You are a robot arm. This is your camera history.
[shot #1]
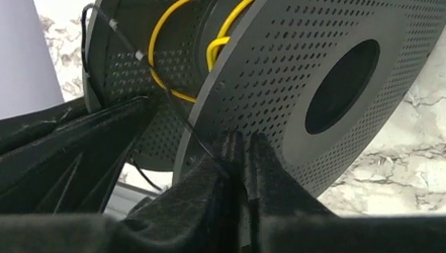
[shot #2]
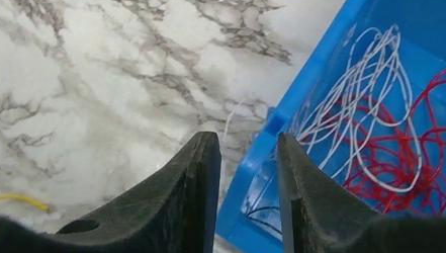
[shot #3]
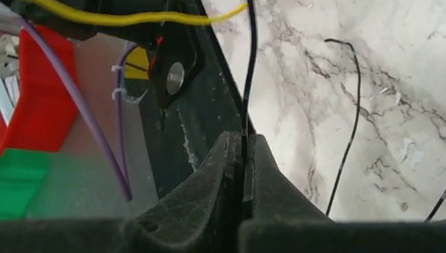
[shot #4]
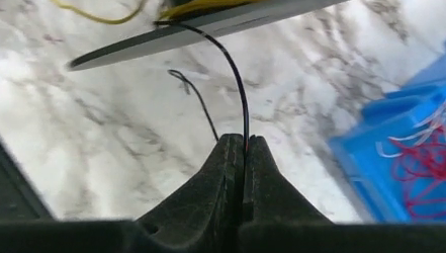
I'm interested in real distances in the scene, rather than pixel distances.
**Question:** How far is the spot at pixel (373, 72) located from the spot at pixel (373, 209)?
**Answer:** 14.1 centimetres.

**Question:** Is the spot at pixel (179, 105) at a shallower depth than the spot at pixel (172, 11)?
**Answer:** No.

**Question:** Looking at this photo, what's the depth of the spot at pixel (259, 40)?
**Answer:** 42.0 centimetres.

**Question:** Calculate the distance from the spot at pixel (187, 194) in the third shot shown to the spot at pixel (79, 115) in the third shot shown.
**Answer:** 56.8 centimetres.

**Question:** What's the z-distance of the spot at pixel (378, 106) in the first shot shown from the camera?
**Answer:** 23.0 centimetres.

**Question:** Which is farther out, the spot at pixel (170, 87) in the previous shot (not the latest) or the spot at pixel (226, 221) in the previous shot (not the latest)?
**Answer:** The spot at pixel (170, 87) in the previous shot (not the latest).

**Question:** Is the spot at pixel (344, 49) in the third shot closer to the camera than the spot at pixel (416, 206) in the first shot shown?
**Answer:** Yes.

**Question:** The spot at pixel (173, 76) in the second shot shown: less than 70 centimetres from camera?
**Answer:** Yes.

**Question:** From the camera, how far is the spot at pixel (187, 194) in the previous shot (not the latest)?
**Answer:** 9.4 centimetres.

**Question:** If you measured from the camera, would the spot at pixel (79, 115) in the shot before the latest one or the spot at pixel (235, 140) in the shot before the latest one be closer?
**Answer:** The spot at pixel (235, 140) in the shot before the latest one.

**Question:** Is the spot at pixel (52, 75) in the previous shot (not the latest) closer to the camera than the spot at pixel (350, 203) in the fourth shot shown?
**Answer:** No.

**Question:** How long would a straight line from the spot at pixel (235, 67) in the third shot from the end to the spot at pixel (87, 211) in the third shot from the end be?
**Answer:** 16.4 centimetres.

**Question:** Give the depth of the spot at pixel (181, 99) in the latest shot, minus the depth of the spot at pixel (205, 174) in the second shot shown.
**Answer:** 28.5 centimetres.

